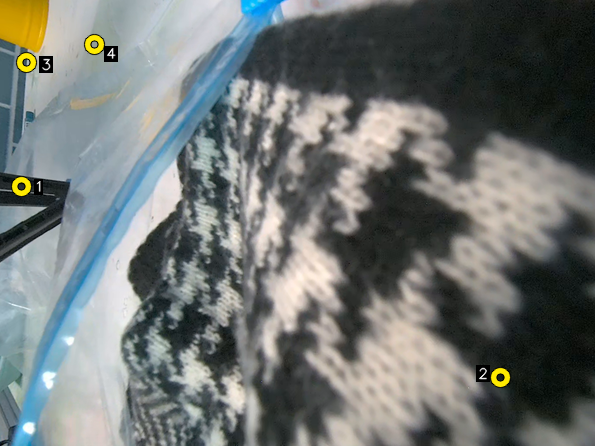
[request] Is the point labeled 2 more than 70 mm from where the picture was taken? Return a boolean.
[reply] false
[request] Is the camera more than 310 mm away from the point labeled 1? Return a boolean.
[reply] false
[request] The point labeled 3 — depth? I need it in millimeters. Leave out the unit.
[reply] 608
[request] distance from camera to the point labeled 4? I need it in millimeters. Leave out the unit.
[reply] 349
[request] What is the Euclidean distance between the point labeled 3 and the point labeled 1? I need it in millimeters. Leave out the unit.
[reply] 552
